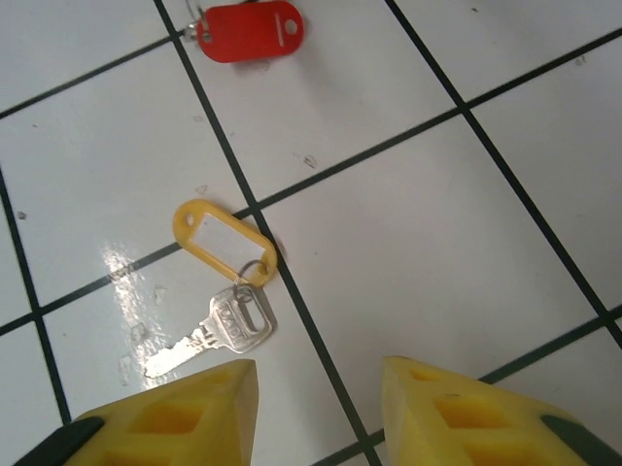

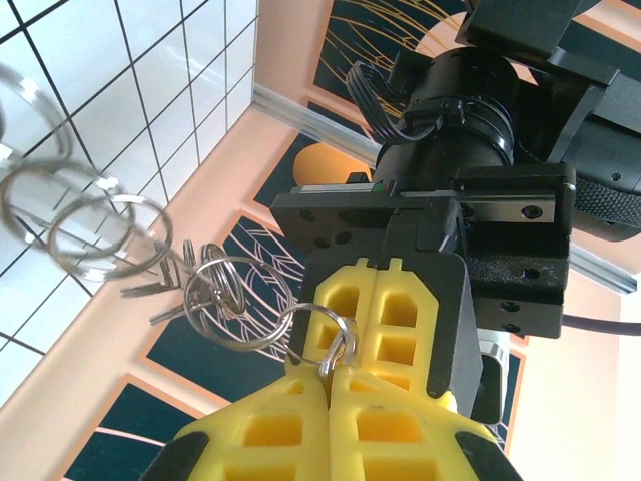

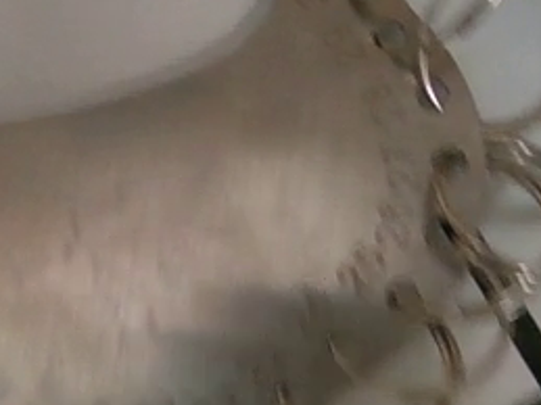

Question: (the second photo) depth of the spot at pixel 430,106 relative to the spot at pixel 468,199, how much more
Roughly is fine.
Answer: About 37 millimeters.

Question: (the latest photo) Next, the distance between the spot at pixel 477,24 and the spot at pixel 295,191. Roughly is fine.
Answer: About 33 millimeters.

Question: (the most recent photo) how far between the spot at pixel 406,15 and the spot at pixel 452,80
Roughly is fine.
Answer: About 11 millimeters.

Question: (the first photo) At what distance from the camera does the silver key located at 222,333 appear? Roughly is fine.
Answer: About 150 millimeters.

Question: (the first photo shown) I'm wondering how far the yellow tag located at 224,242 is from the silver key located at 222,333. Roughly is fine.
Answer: About 37 millimeters.

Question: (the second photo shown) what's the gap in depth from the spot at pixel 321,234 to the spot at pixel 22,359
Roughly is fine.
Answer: About 368 millimeters.

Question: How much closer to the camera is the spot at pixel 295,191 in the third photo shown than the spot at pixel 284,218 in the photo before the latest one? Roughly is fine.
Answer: 36 millimeters.

